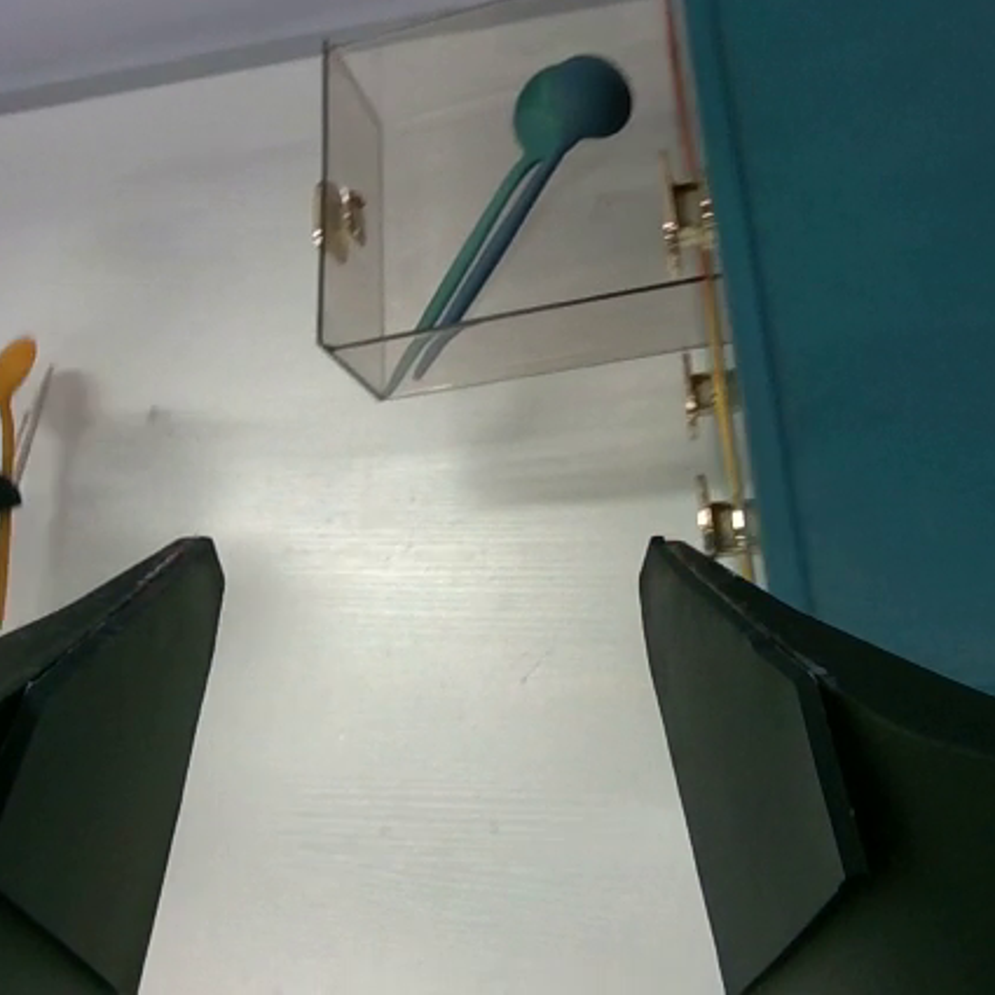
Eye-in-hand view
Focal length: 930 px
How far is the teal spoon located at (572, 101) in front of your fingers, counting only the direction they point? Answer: 30.7 centimetres.
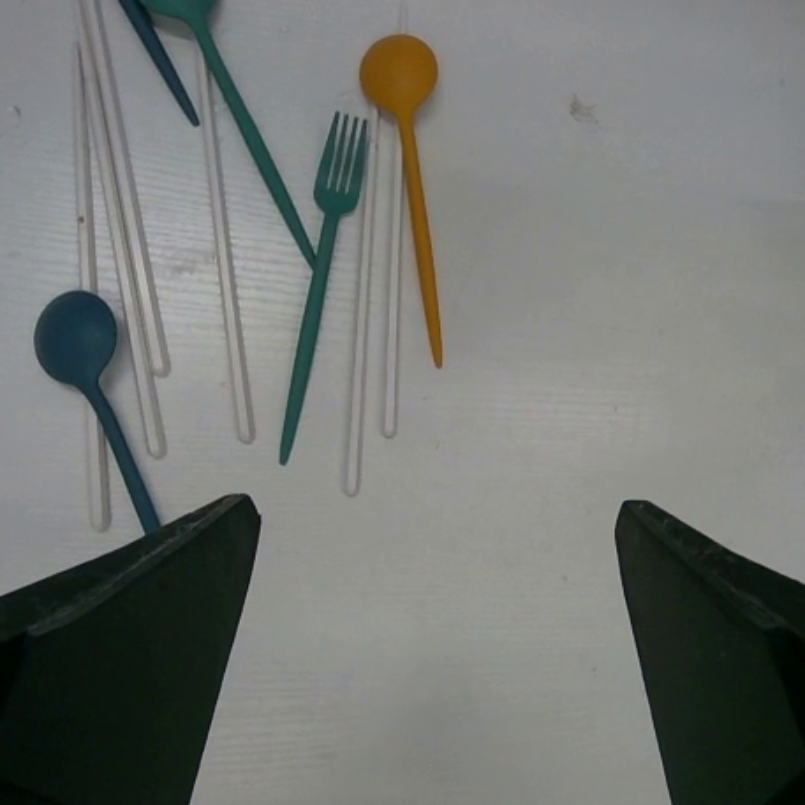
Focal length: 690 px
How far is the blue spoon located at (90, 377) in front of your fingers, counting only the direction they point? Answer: 13.4 centimetres.
